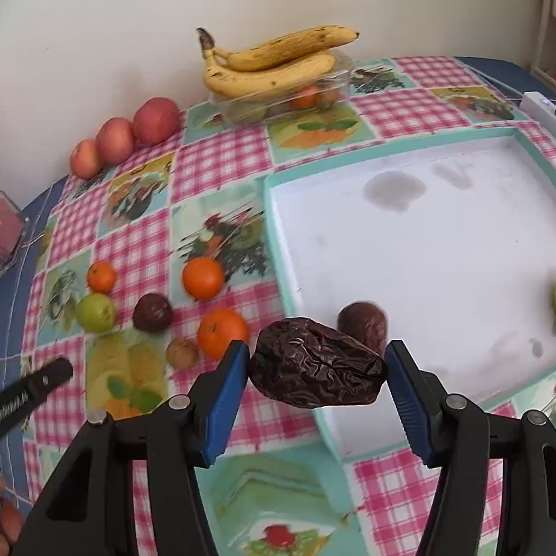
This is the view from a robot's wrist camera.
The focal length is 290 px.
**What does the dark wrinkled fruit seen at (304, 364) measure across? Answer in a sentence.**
For the dark wrinkled fruit seen at (304, 364), the width is 3.1 cm.

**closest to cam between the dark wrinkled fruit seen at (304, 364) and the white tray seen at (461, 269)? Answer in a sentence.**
Comparing the dark wrinkled fruit seen at (304, 364) with the white tray seen at (461, 269), the nearer to the camera is the dark wrinkled fruit.

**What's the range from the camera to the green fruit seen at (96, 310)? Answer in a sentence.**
Looking through the camera, the green fruit seen at (96, 310) is about 21.2 cm away.

